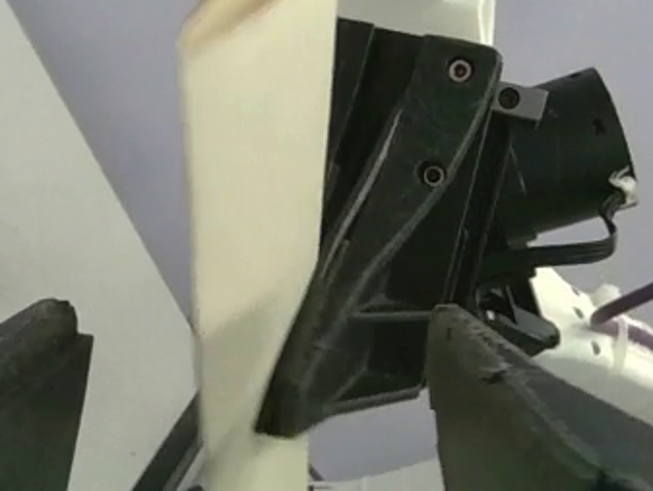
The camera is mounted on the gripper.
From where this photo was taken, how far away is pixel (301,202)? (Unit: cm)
About 16.4 cm from the camera.
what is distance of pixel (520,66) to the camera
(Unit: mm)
Roughly 844 mm from the viewpoint.
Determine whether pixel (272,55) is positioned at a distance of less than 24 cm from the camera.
yep
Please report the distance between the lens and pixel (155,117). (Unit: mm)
Depth: 878 mm.
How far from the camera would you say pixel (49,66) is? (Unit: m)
I'd estimate 0.876 m.
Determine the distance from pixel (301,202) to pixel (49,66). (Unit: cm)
Roughly 79.0 cm in a straight line.
